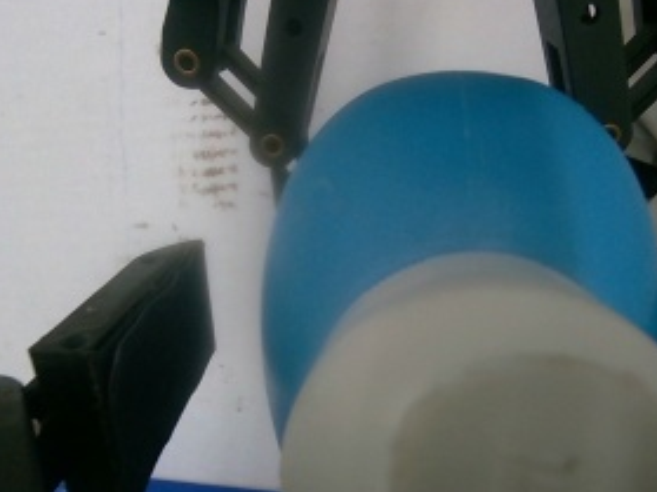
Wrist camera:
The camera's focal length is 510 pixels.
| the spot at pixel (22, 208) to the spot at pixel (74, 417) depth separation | 11 inches. |
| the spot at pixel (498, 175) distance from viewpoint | 3 inches. |
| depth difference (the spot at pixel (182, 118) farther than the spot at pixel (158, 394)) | 10 inches. |
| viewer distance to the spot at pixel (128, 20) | 13 inches. |
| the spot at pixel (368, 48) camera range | 12 inches. |
